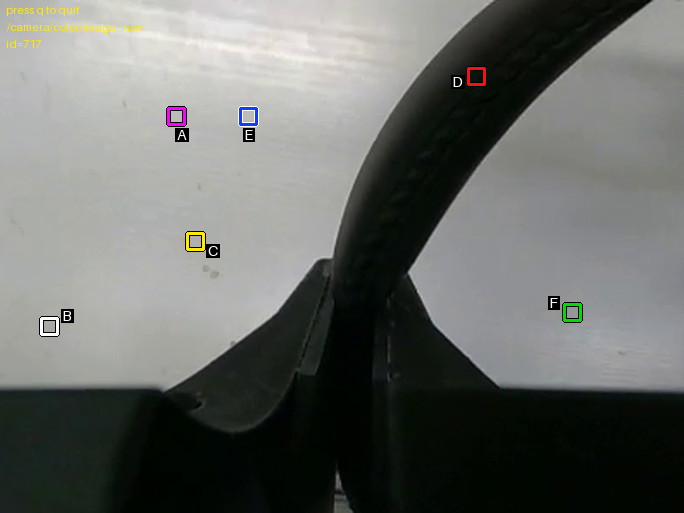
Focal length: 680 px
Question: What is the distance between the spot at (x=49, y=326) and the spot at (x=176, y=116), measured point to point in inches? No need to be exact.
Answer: 5

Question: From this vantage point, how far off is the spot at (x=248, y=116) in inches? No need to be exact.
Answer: 13

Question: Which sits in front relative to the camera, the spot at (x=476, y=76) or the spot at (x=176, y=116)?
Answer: spot at (x=476, y=76)

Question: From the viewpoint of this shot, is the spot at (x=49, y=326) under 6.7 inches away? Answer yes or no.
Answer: no

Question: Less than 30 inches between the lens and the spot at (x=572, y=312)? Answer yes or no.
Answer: yes

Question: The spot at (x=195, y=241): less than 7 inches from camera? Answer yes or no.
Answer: no

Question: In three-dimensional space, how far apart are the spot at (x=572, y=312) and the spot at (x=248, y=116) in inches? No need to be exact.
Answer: 8

